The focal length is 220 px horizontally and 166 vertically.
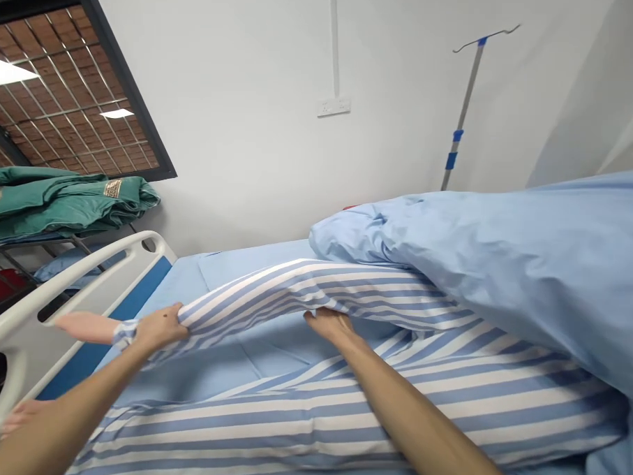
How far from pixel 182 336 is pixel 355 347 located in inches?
11.94

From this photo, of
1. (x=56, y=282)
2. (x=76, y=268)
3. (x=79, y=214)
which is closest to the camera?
(x=56, y=282)

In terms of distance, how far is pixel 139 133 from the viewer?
4.725ft

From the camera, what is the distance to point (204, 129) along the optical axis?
1088 mm

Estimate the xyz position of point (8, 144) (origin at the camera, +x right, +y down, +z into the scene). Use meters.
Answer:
(-1.752, -0.727, 0.829)

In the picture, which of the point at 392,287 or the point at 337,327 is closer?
the point at 337,327

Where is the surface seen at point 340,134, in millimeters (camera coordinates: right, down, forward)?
(116, -793, 1374)

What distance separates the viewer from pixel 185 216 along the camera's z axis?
1.47 metres

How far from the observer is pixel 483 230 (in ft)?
1.40

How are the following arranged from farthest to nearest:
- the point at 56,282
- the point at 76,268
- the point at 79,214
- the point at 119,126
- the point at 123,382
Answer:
1. the point at 119,126
2. the point at 79,214
3. the point at 76,268
4. the point at 56,282
5. the point at 123,382

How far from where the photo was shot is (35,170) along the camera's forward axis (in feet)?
2.54

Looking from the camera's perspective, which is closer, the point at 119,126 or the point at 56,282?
the point at 56,282

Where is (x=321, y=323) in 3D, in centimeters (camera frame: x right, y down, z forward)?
(0.4, 21.4, 41.5)

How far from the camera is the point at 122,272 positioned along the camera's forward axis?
21.63 inches

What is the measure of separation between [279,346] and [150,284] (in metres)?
0.59

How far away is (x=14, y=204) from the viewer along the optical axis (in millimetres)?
644

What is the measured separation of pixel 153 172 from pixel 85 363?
4.281 feet

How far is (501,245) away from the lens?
38.9 cm

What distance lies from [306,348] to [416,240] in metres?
0.39

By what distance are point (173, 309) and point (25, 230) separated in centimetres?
120.4

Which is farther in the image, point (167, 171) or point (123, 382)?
point (167, 171)

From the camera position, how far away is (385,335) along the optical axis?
1.794ft

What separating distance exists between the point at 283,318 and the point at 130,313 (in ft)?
1.64
